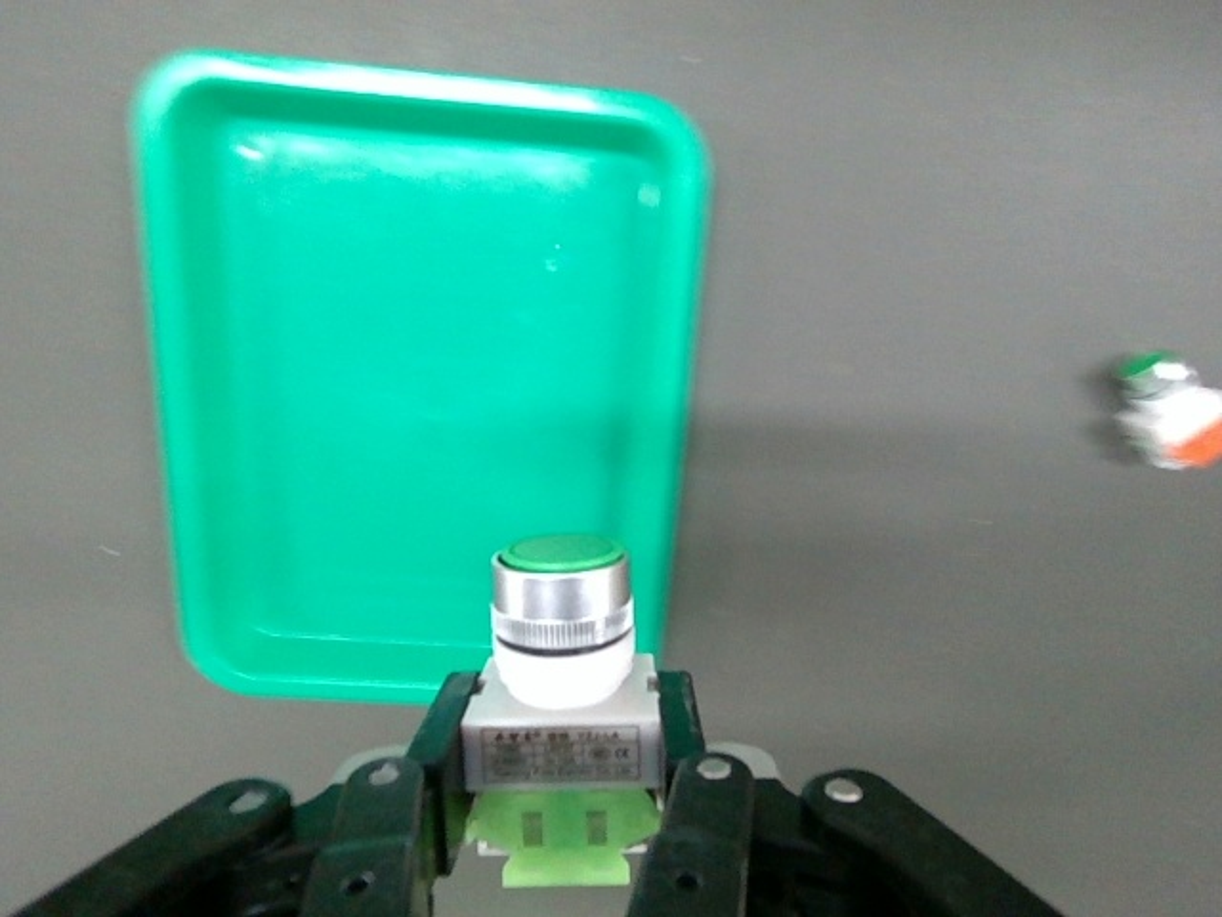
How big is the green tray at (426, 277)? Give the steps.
Physical size ≈ 32.9 cm
Edge pixels: (375, 699), (427, 73)
Size in the image = √((427 − 375)² + (699 − 73)²) = 628 px
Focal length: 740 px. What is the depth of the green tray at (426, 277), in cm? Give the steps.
Distance from the camera = focal length × physical size ÷ size in the image = 740 × 32.9 ÷ 628 = 38.8 cm
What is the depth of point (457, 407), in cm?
40.2
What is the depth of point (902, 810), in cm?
10.5
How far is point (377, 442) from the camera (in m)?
0.405
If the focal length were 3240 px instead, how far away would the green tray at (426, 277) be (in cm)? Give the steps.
Distance from the camera = focal length × physical size ÷ size in the image = 3240 × 32.9 ÷ 628 = 169.7 cm
